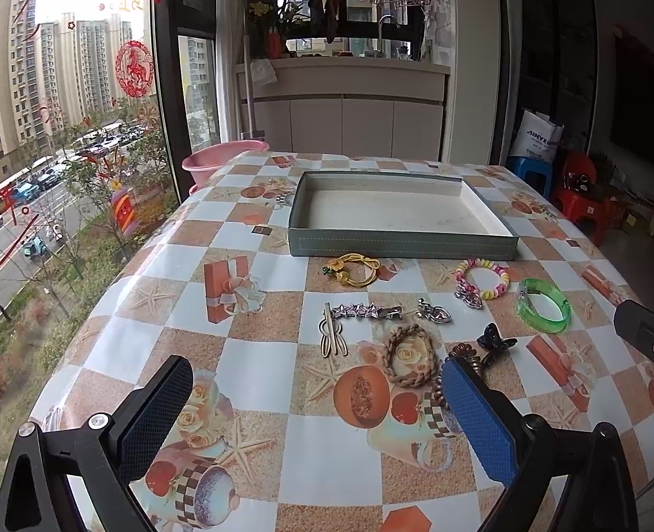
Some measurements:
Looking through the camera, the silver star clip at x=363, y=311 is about 10.5 inches away.
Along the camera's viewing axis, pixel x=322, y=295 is 11.5 inches out.
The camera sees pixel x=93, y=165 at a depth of 27.9 inches.
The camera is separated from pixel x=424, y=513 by 5.0 inches.
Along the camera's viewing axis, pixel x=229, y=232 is 15.0 inches out.
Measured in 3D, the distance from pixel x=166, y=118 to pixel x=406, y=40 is 65.5 inches.
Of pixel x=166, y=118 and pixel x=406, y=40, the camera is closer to pixel x=166, y=118.
